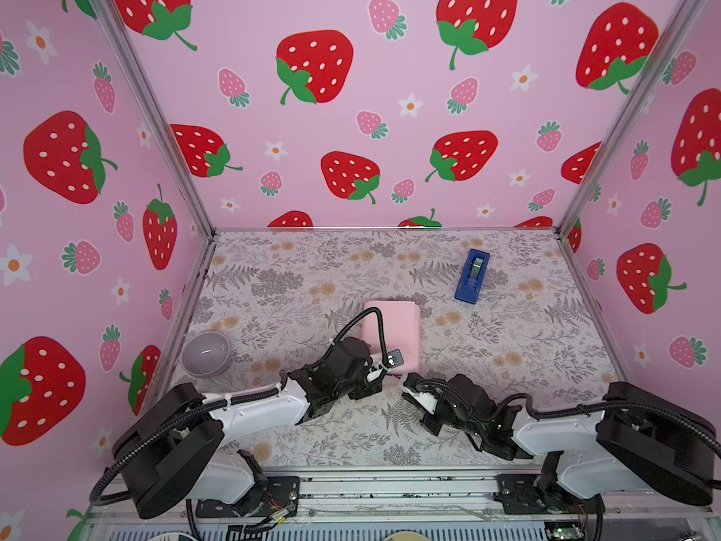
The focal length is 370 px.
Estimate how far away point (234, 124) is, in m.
0.983
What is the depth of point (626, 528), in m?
0.733
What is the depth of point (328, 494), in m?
0.769
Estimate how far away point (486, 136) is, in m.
1.007
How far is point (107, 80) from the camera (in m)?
0.804
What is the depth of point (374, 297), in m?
1.073
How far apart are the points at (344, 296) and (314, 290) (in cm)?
9.0
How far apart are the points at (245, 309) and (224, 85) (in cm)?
58.1
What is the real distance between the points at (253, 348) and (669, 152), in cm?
108.9
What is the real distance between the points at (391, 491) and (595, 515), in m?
0.391
